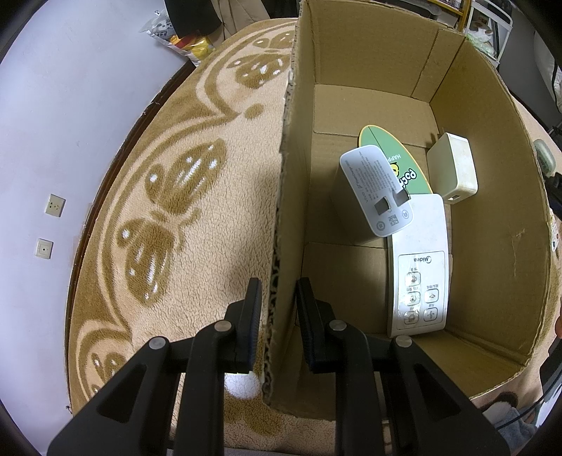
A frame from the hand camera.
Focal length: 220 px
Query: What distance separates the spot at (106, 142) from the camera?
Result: Measured from the camera, the spot at (106, 142) is 70.4 cm away.
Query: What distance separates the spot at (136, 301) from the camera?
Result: Measured from the camera, the spot at (136, 301) is 19.6 cm away.
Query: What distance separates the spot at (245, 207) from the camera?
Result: Measured from the camera, the spot at (245, 207) is 19.1 cm away.
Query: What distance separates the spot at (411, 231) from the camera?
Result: Measured from the camera, the spot at (411, 231) is 13.5 cm away.
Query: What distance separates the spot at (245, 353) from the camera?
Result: Measured from the camera, the spot at (245, 353) is 6.6 cm away.
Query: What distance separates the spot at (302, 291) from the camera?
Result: Measured from the camera, the spot at (302, 291) is 10.1 cm away.
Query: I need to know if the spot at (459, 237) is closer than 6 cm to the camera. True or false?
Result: False
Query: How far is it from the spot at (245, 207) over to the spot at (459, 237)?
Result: The direct distance between the spot at (245, 207) and the spot at (459, 237) works out to 19.3 cm.
